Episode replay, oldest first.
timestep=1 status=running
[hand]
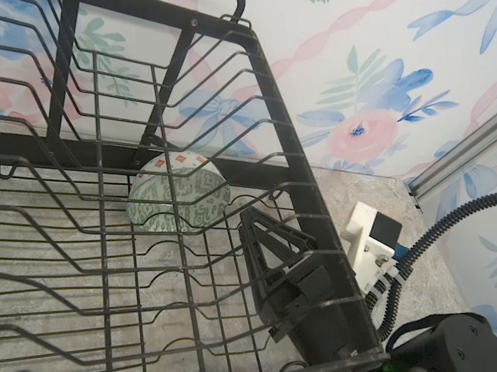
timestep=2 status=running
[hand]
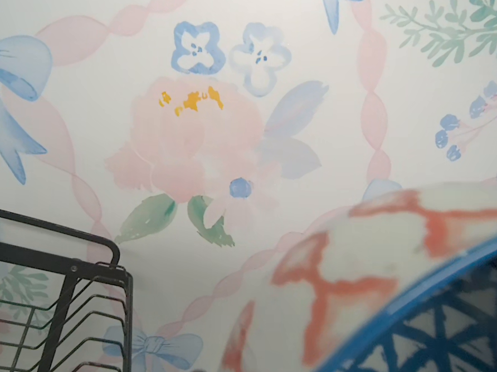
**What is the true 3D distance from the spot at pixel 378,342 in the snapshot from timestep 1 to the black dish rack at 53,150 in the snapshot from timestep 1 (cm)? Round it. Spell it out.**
thirty-five centimetres

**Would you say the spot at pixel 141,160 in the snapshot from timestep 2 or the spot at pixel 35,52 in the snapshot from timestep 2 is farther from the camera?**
the spot at pixel 141,160 in the snapshot from timestep 2

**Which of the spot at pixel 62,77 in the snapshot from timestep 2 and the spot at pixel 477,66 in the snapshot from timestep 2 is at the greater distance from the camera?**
the spot at pixel 477,66 in the snapshot from timestep 2

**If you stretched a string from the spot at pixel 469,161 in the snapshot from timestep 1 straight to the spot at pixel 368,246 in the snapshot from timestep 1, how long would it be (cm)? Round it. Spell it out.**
fifty-five centimetres

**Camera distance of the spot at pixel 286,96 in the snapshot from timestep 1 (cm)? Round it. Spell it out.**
fifty-six centimetres

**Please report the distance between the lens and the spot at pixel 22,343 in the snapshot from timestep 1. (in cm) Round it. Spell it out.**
thirty-three centimetres

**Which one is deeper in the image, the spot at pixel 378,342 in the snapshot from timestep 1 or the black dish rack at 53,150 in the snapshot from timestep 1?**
the black dish rack at 53,150 in the snapshot from timestep 1

